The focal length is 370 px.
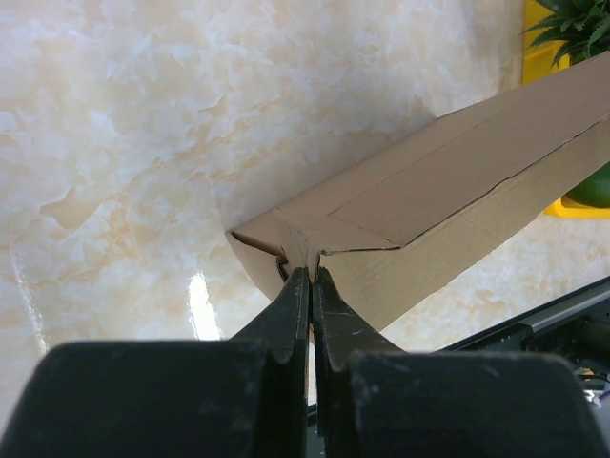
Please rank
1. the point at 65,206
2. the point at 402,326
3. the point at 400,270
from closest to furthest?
the point at 400,270 < the point at 65,206 < the point at 402,326

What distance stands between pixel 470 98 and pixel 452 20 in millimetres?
88

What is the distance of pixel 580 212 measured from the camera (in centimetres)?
40.7

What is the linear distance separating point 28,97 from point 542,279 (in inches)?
22.89

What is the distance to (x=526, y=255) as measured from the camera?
0.468 metres

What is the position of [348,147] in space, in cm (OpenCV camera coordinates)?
(3.9, -8.3, 37.9)

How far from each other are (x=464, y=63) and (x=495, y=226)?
28.4 cm

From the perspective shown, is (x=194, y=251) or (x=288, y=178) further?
(x=288, y=178)

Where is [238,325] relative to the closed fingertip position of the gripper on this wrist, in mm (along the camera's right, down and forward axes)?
(-68, 72, 203)

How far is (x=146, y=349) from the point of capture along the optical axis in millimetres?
34

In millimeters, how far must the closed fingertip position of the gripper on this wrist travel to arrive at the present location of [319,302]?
45

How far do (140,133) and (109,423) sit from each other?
1.073ft

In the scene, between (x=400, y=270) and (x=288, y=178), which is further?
(x=288, y=178)

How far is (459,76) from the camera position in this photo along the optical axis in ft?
1.378

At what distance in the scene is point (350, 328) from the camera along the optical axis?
86mm

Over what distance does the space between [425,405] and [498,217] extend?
21.2 cm

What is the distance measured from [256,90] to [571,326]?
1.622 feet

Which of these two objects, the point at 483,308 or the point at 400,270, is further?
the point at 483,308

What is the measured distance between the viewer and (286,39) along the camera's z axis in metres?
0.352

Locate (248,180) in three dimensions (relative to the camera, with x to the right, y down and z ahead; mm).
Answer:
(-57, -45, 348)

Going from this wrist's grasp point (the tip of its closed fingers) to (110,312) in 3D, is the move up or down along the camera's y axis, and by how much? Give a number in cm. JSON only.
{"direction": "down", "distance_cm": 5.1}

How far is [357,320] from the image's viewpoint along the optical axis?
0.092 m

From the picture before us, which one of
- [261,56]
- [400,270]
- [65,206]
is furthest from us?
[261,56]

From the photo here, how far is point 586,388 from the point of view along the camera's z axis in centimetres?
50.8

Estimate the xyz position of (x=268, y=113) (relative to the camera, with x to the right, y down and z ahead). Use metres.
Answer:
(-0.039, -0.110, 0.350)

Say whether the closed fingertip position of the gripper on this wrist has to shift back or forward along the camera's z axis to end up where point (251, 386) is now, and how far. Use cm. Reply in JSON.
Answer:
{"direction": "back", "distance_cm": 11.4}

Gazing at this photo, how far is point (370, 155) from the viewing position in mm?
387
